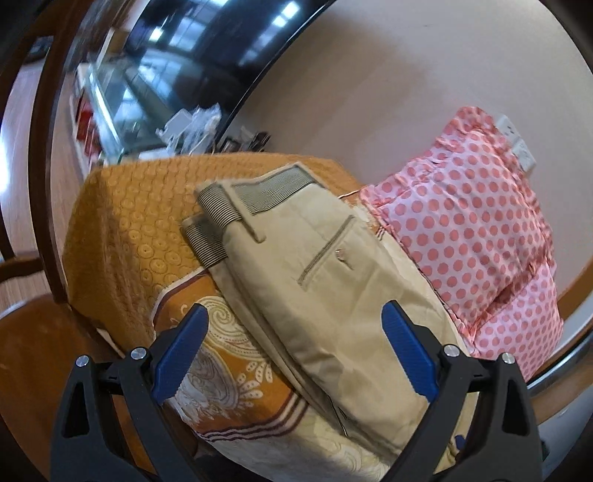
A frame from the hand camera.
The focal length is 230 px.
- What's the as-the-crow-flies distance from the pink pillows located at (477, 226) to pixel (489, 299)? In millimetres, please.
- about 209 mm
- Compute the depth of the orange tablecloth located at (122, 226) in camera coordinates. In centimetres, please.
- about 11.1 cm
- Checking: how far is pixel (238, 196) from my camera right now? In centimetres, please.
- about 15.7 cm
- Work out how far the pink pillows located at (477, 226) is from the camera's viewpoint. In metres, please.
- about 0.417 m
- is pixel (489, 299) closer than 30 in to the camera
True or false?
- true
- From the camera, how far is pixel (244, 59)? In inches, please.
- about 18.4 in
